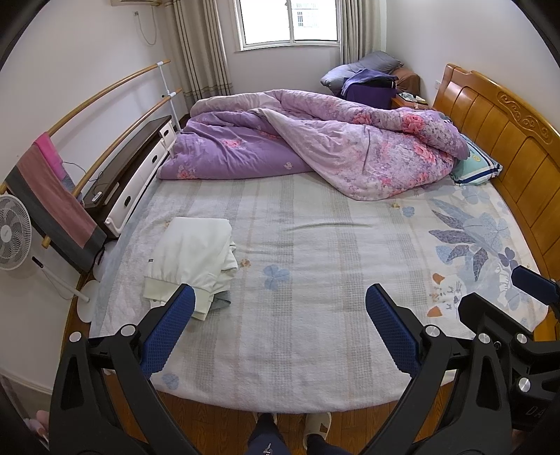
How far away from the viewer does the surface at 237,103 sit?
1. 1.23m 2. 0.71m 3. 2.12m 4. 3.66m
1. 1.23m
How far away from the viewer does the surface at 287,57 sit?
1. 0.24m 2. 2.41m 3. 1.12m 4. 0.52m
2. 2.41m
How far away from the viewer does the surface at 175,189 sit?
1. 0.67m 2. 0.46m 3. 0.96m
3. 0.96m
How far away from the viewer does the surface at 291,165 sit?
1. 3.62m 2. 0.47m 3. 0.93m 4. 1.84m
3. 0.93m
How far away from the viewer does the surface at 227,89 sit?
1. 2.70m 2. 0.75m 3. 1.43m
1. 2.70m
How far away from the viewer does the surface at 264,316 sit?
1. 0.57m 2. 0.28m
1. 0.57m
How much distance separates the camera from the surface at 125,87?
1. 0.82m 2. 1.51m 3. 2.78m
2. 1.51m
